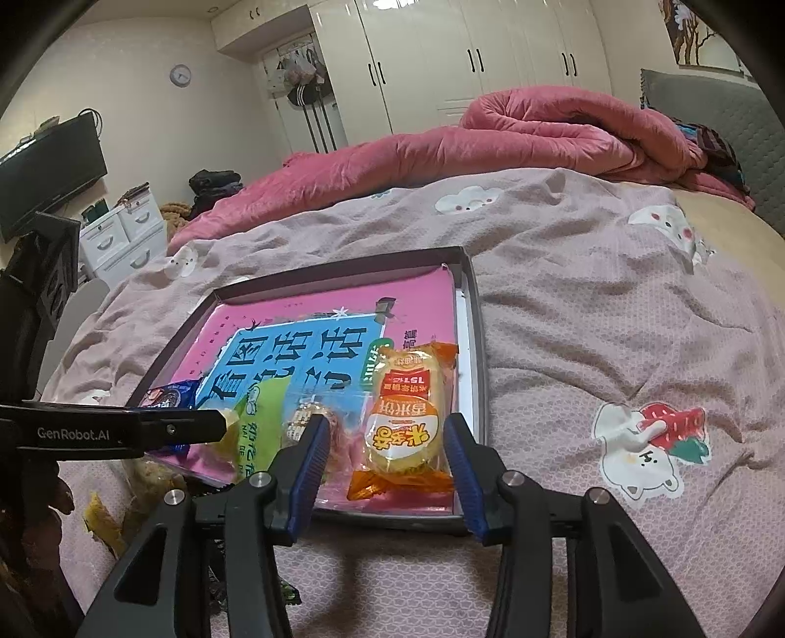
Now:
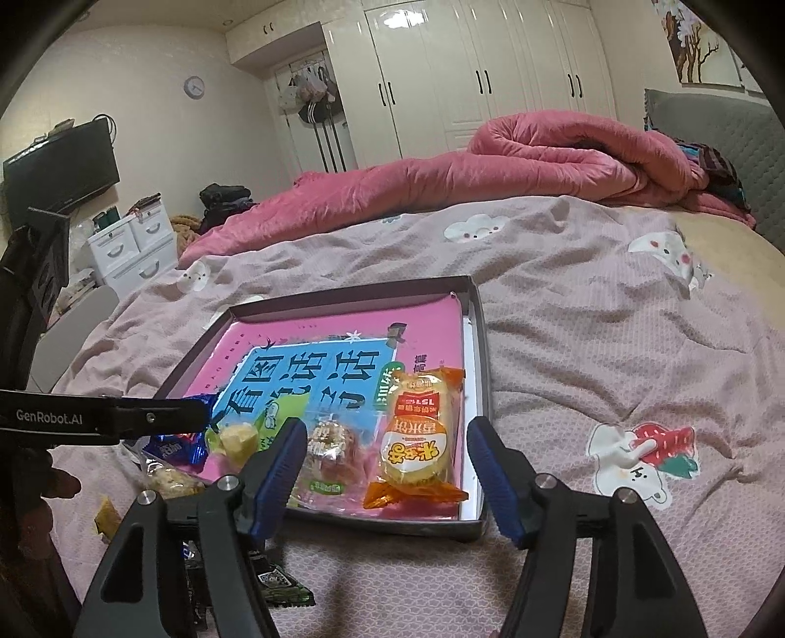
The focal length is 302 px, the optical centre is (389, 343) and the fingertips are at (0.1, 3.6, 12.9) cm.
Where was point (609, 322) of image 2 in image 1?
[612, 294]
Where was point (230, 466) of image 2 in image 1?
[214, 456]
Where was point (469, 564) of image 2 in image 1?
[465, 561]
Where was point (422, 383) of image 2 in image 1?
[411, 359]
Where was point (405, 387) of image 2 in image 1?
[392, 364]
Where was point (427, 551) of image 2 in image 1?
[418, 547]
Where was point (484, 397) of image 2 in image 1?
[480, 375]
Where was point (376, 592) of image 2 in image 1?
[364, 591]
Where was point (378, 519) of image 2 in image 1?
[362, 513]
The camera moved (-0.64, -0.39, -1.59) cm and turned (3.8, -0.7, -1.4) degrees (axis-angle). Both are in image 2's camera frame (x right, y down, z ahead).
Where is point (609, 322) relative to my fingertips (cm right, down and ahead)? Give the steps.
Same point in image 1: (612, 294)
Lens distortion: too large to triangulate
Depth: about 19.8 cm
Right of the camera: about 18.0 cm
Down from the camera: about -1.7 cm
From the fingertips = (right, down, depth) - fingertips = (18.0, -1.7, 19.8) - (0.1, 3.6, 12.9) = (17.9, -5.3, 6.9) cm
Between the fingers? no
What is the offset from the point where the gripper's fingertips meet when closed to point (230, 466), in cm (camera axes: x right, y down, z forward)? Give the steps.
Same point in image 1: (214, 456)
Lens distortion: too large to triangulate
Depth: about 17.0 cm
Right of the camera: about -10.7 cm
Down from the camera: about 8.3 cm
From the fingertips = (right, down, depth) - fingertips = (-10.7, 8.3, 17.0) - (0.1, 3.6, 12.9) = (-10.8, 4.7, 4.1) cm
Between the fingers? no
